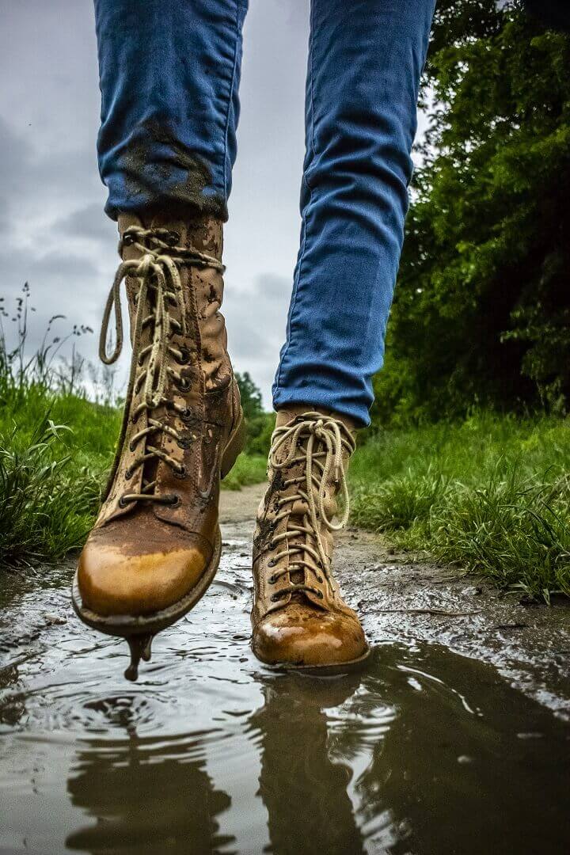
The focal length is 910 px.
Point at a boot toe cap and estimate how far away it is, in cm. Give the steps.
Pixel: (136, 578)
Opposite edges: (79, 583), (204, 569)
Size in pixels = √((204 - 79)² + (583 - 569)²) = 126 px
Real size ≈ 8.9 cm
Depth = focal length · real size / size in pixels = 910 · 8.9 / 126 = 64.3 cm
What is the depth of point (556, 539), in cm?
91.8
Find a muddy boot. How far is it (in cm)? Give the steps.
Pixel: (165, 435)
Opposite edges: (134, 674), (185, 222)
Size in pixels = √((185 - 134)² + (674 - 222)²) = 455 px
Real size ≈ 35.8 cm
Depth = focal length · real size / size in pixels = 910 · 35.8 / 455 = 71.6 cm
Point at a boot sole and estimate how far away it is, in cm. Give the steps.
Pixel: (180, 605)
Opposite edges: (119, 635), (244, 419)
Size in pixels = √((244 - 119)² + (635 - 419)²) = 250 px
Real size ≈ 17.4 cm
Depth = focal length · real size / size in pixels = 910 · 17.4 / 250 = 63.3 cm
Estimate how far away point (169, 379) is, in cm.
72.3
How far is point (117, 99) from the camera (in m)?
0.694
